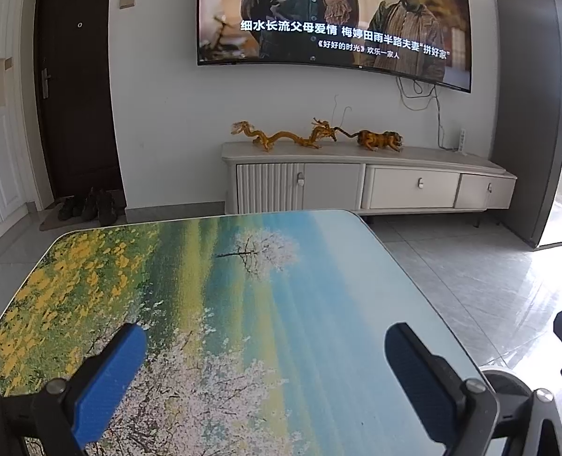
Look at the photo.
Operator: Tell me how far into the scene pixel 232,122 sits, measured from the camera. [cm]
Robot: 133.4 centimeters
Operator: the camera and the table at 222,323 less than 20 centimeters apart?
Robot: no
Operator: Distance of pixel 336,195 from the lens in cm?
Robot: 130.2 centimeters
Operator: What is the depth value of pixel 406,320 in cm?
Robot: 29.1 centimeters
Operator: Is pixel 472,320 nearer the camera than pixel 327,132, or is it the reverse?
Robot: pixel 472,320
